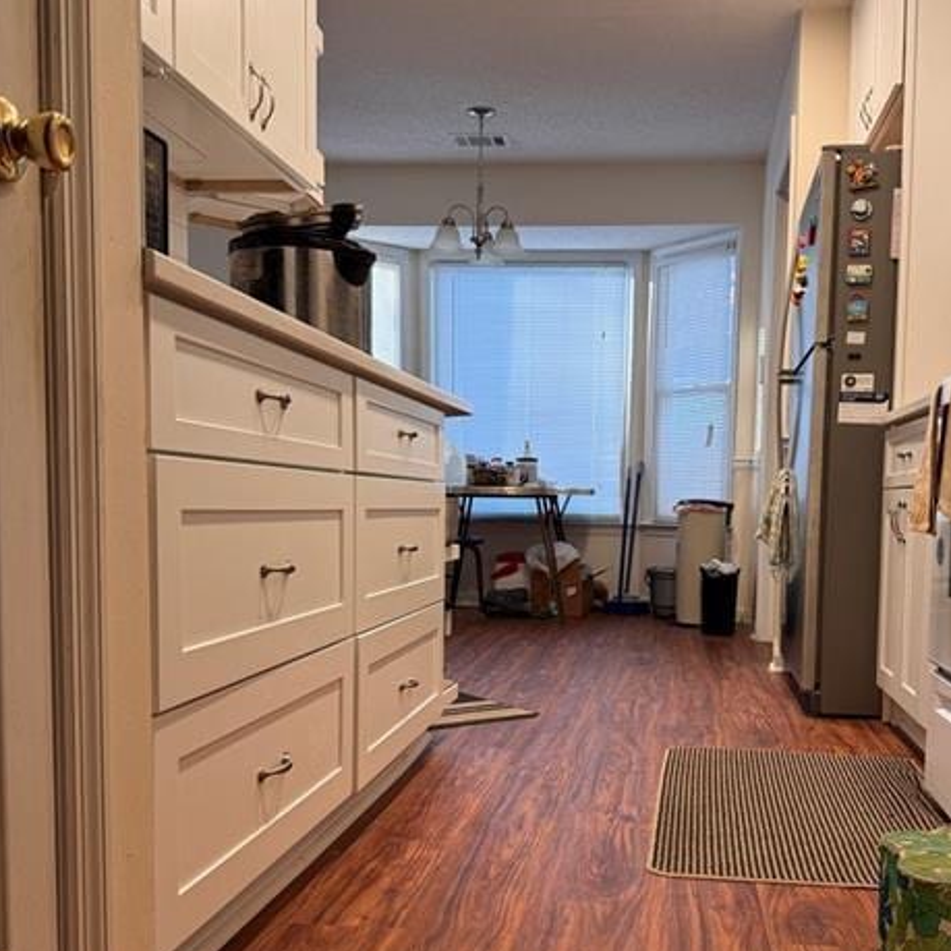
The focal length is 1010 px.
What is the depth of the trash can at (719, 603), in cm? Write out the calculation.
Edges: (719, 560), (715, 636)
Actual size: about 38.2 cm
Apparent size = sqrt((719 - 715)^2 + (636 - 560)^2) = 76 px
Depth = focal length * actual size / apparent size = 1010 * 38.2 / 76 = 507.7 cm
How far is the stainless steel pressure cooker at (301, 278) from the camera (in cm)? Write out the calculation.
Edges: (349, 203), (349, 345)
Actual size: about 25.5 cm
Apparent size = 345 - 203 = 142 px
Depth = focal length * actual size / apparent size = 1010 * 25.5 / 142 = 181.4 cm
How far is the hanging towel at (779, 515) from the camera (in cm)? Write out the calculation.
Edges: (780, 470), (775, 573)
Actual size: about 37.6 cm
Apparent size = sqrt((780 - 775)^2 + (573 - 470)^2) = 103 px
Depth = focal length * actual size / apparent size = 1010 * 37.6 / 103 = 368.7 cm
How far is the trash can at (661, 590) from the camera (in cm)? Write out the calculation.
Edges: (661, 567), (661, 619)
Actual size: about 30.1 cm
Apparent size = 619 - 567 = 52 px
Depth = focal length * actual size / apparent size = 1010 * 30.1 / 52 = 584.6 cm
